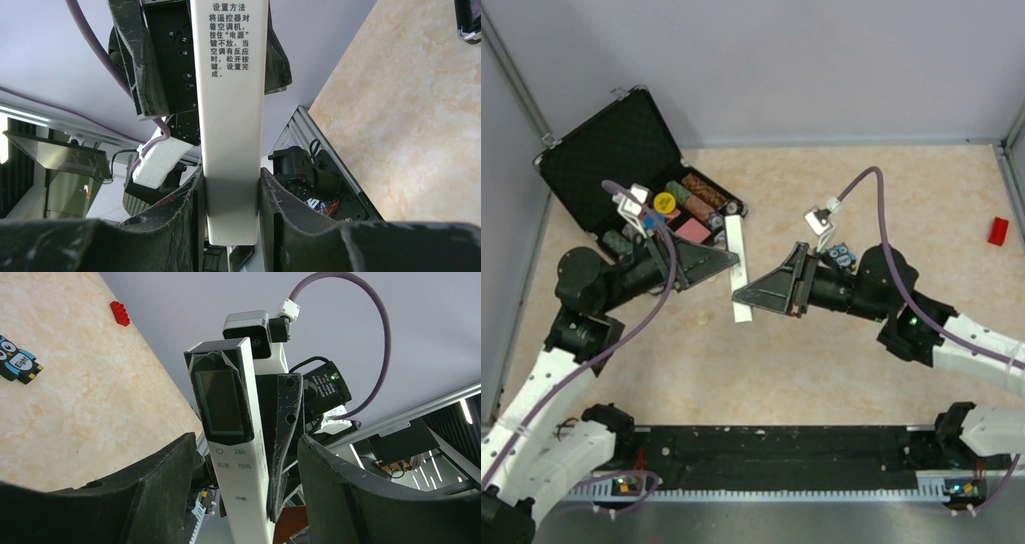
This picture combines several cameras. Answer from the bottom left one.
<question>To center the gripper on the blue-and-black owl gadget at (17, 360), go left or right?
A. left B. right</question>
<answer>A.</answer>
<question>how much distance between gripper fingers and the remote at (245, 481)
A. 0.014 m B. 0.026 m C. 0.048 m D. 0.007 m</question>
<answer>B.</answer>
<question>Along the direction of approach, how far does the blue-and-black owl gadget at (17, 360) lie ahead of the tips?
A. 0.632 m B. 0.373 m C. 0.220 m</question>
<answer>C.</answer>
